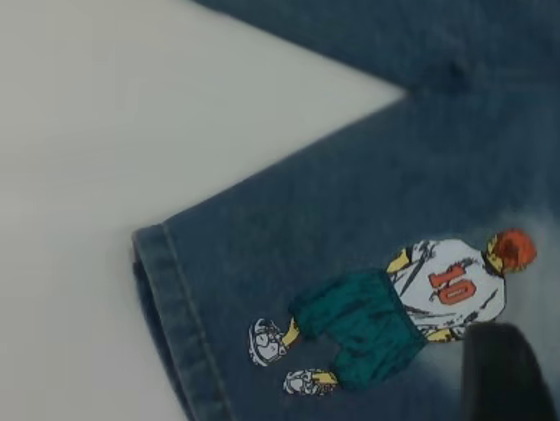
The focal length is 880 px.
What is the depth value of the printed leg at 438,297? Answer in cm.
48.4
The spot at pixel 416,129 or the spot at pixel 503,368, farther from camera?
spot at pixel 416,129
Distance of the spot at pixel 403,281 from the lens? Answer in cm.
48.5
